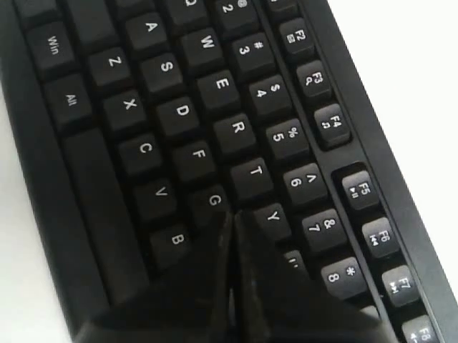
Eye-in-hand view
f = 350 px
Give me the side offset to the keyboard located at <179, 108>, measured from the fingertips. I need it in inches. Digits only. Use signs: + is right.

-0.8

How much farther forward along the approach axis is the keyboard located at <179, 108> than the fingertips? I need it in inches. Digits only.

1.5

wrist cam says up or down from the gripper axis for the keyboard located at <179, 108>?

up

